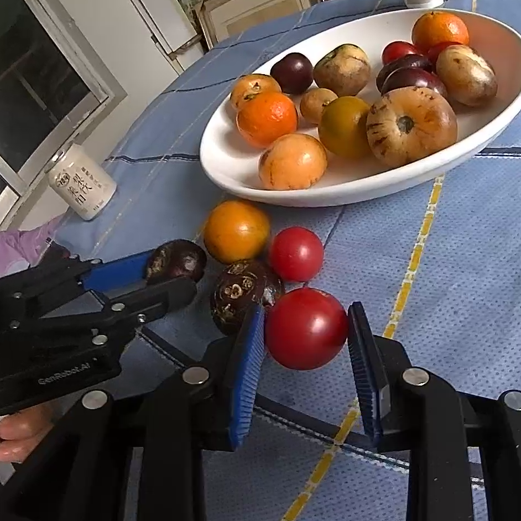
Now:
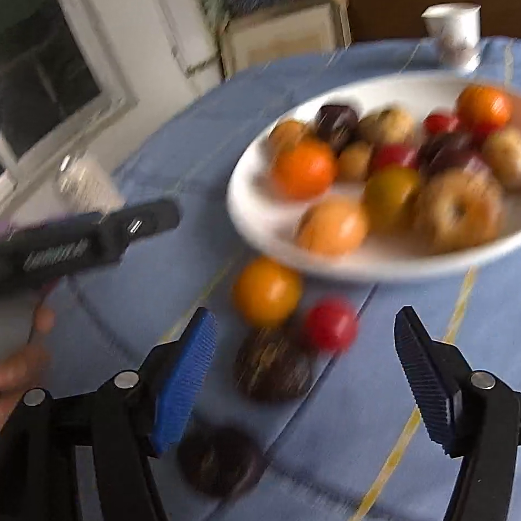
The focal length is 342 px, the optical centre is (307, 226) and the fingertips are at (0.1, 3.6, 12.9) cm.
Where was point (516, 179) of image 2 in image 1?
[474, 88]
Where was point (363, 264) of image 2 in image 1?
[324, 188]
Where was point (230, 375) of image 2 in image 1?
[212, 318]
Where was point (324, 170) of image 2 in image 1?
[284, 113]
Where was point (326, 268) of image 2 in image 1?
[288, 198]
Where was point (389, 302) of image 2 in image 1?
[355, 224]
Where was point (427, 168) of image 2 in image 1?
[380, 92]
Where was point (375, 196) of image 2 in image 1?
[328, 124]
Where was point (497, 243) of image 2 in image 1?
[453, 149]
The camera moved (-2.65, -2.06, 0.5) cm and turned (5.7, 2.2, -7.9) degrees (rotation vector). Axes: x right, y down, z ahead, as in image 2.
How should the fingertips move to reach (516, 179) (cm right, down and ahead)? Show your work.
In image 1: (474, 88)
Lens distortion: too large to triangulate
Estimated depth ≈ 17.5 cm
Right of the camera ≈ 12.5 cm
Down from the camera ≈ -2.8 cm
Offset = (right, down, depth) − fingertips = (12.5, -2.8, 17.5) − (0.1, 3.6, 12.9) = (12.4, -6.4, 4.6) cm
Between the fingers? no
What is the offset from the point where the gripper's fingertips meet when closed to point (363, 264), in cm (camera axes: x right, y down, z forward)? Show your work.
In image 1: (324, 188)
Lens distortion: small
With the camera's turn undone = (324, 188) rotated by (-5.7, -2.2, 7.9) degrees = (314, 224)
Parallax in x = 314 − 363 = -49 px
Pixels from centre = 314 − 307 = 7 px
Depth = (focal length × move right − pixels from centre × move ahead) / parallax = (342 × (-2.65) − 7 × 0.5) / (-49) = (-906.3 − 3.5) / (-49) = -909.8 / (-49) = 18.6 cm
Right of the camera = (x − centre x) × depth / focal length = (363 − 307) × 18.6 / 342 = 3.0 cm
Down from the camera = (y − centre y) × depth / focal length = (264 − 226) × 18.6 / 342 = 2.1 cm
Offset = (right, down, depth) − fingertips = (3.0, 2.1, 18.6) − (0.1, 3.6, 12.9) = (2.9, -1.5, 5.7) cm
Between the fingers? no
